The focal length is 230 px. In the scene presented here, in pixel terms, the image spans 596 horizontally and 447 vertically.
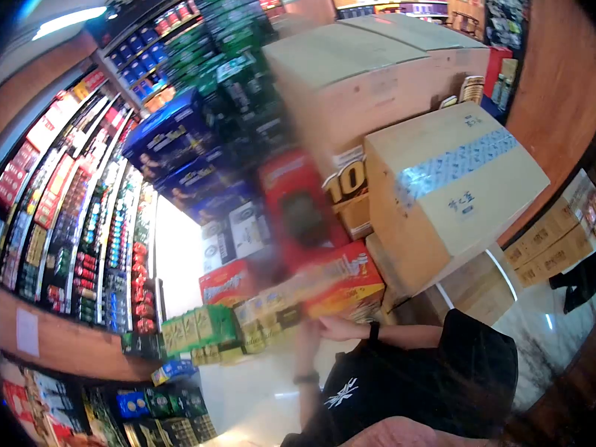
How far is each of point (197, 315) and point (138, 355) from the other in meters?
1.406

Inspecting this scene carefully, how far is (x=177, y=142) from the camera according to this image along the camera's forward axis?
734 millimetres

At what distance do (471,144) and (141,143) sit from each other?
0.972 meters

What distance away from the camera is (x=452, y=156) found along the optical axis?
13.43 inches

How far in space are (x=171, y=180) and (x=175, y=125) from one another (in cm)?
27.2

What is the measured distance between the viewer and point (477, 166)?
0.317 m

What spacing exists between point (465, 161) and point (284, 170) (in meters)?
0.954

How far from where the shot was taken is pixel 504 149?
1.012 ft

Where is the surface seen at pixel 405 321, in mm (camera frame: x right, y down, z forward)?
(370, 341, 683)

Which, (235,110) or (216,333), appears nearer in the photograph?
(216,333)

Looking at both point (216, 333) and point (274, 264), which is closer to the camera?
point (216, 333)

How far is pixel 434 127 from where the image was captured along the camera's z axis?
37.7cm

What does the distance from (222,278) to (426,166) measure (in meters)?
0.902

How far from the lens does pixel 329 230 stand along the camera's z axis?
91.2 cm

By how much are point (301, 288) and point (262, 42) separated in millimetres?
1084

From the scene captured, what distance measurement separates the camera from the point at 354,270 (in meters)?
0.777

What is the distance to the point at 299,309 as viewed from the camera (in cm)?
74.2

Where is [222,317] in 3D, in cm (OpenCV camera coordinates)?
(-26.8, 32.9, 72.4)

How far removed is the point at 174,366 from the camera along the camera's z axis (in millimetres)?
1356

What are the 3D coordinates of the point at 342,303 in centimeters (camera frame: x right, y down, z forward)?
(15.5, 28.1, 76.2)
